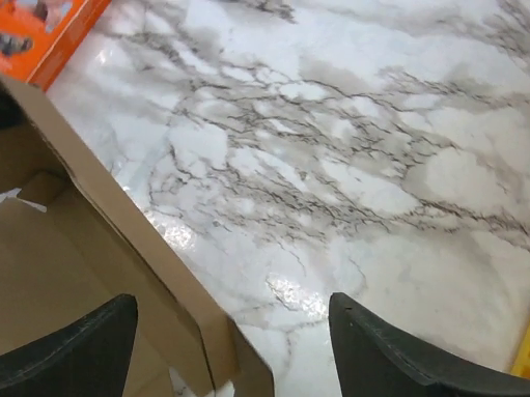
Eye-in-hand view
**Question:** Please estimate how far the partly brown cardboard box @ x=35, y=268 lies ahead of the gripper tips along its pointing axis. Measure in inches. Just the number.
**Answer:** 2.9

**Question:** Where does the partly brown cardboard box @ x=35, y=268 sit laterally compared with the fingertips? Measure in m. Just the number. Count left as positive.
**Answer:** +0.125

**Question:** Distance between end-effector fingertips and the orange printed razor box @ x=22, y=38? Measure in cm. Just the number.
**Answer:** 22.8

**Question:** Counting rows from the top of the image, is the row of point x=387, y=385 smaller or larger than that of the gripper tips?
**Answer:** larger

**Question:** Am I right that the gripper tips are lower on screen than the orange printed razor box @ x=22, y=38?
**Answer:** yes

